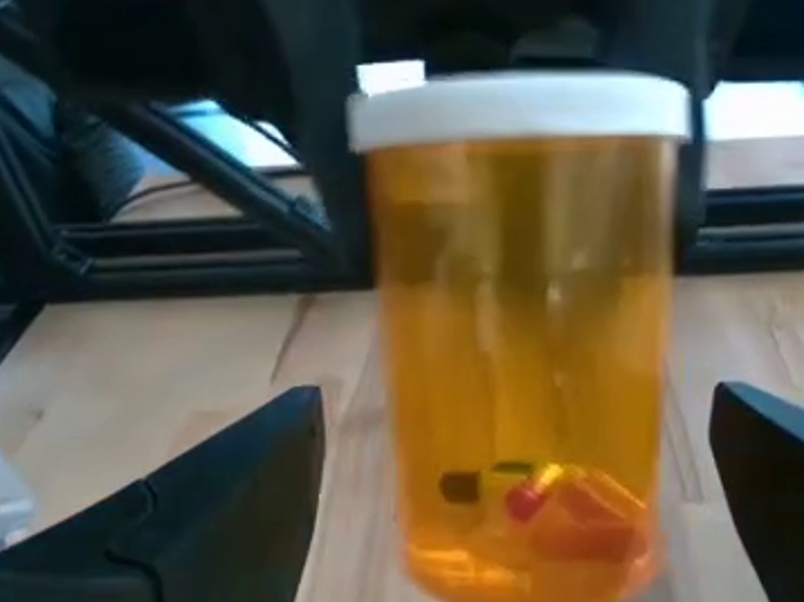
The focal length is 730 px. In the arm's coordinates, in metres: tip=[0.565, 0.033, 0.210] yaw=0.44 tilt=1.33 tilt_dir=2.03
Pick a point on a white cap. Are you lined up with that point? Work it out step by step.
White cap: at (517, 104)
Where the gripper would land if lowered straight down: (529, 410)
Offset right in the image ≈ 0.000 m
Offset up in the image ≈ 0.001 m
Image right, in the arm's axes = (cos(yaw), sin(yaw)) = (cos(0.44), sin(0.44)) = (0.905, 0.426)
Image up, in the arm's axes = (-sin(yaw), cos(yaw)) = (-0.426, 0.905)
Move = offset right × image right + offset up × image up = 0.000 × (0.905, 0.426) + 0.001 × (-0.426, 0.905) = (0.000, 0.001) m
Goal = tip + move = (0.565, 0.033) + (0.000, 0.001) = (0.565, 0.034) m
Distance to move = √(0.000² + 0.001²) = 0.001 m
Lined up (within 0.02 m)? 0.001 < 0.02, so yes
